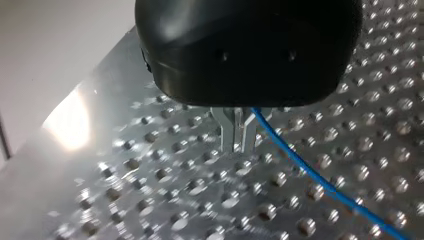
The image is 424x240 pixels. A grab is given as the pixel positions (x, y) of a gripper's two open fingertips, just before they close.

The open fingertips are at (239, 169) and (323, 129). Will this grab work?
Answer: No

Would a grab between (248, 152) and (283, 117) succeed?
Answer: Yes

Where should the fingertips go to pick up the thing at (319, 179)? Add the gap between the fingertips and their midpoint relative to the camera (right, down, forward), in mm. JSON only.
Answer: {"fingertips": [[232, 121], [345, 169]], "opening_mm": 70, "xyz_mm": [40, 8, 176]}

